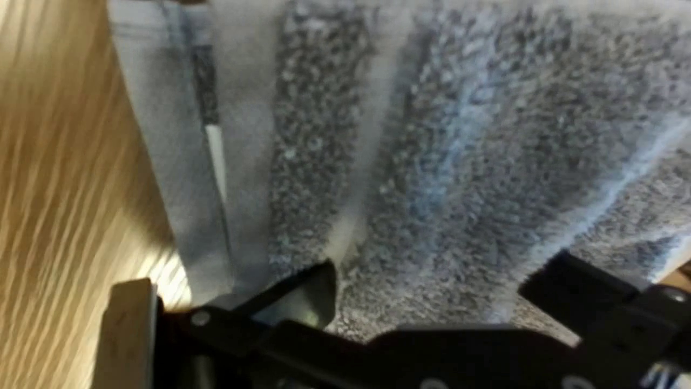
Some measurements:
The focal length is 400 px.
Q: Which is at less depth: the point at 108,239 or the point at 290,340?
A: the point at 290,340
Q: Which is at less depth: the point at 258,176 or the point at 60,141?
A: the point at 60,141
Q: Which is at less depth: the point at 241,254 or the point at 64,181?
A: the point at 64,181
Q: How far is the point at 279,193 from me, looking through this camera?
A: 4.8 inches
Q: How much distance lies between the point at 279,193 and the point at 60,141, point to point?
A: 2.2 inches
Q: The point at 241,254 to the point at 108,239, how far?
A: 1.5 inches
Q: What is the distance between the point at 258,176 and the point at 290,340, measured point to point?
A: 2.0 inches
